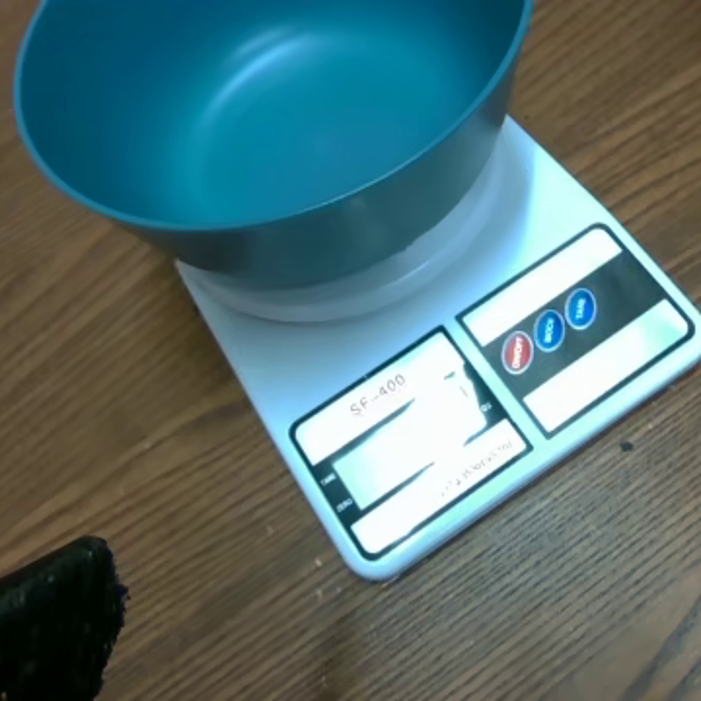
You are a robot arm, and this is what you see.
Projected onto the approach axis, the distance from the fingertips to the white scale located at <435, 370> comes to 5.2 inches.
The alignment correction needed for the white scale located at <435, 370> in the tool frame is 0.1 inches right and 1.4 inches down.
